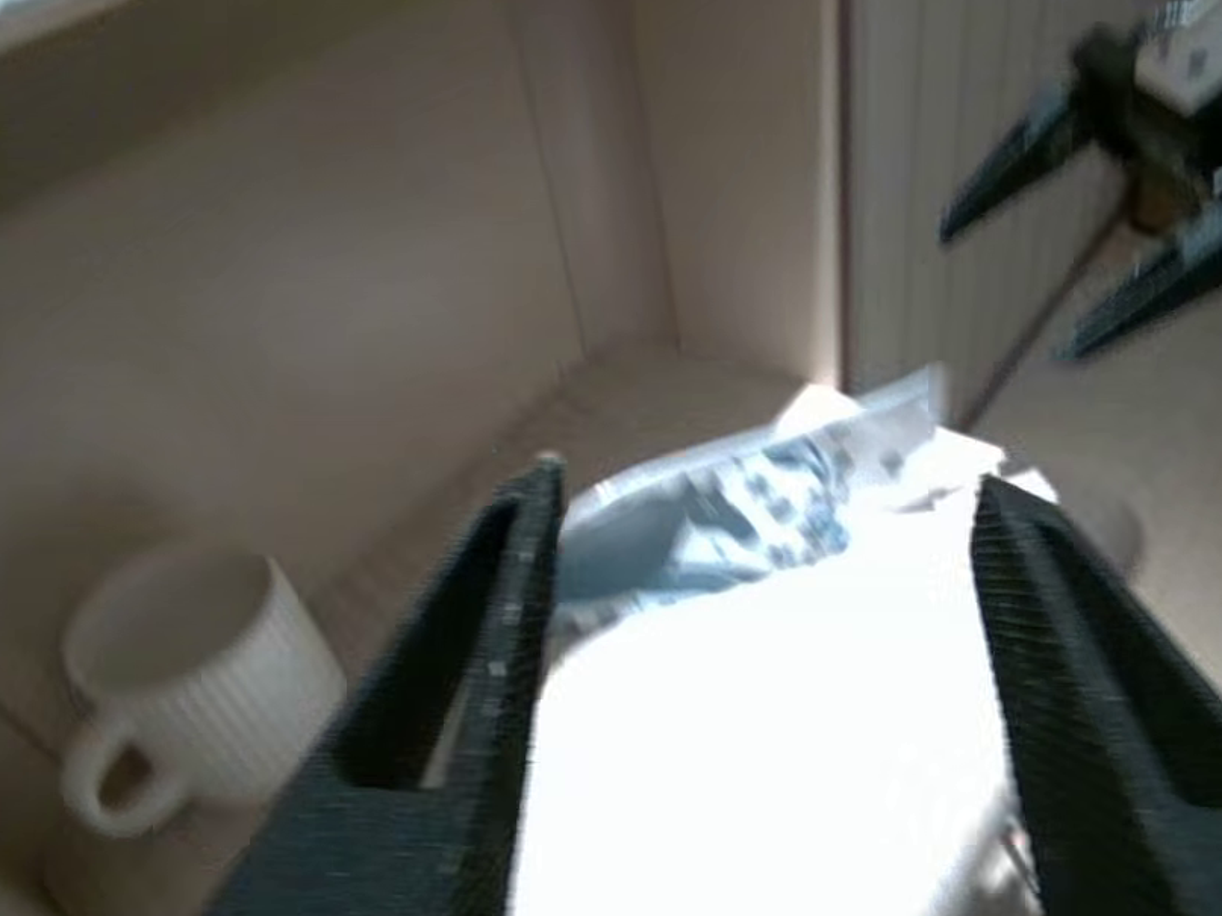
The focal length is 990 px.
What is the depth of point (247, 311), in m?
0.45
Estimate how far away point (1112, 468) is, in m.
1.49
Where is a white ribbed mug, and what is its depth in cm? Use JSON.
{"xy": [205, 671], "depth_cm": 40.4}
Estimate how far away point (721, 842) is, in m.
0.42
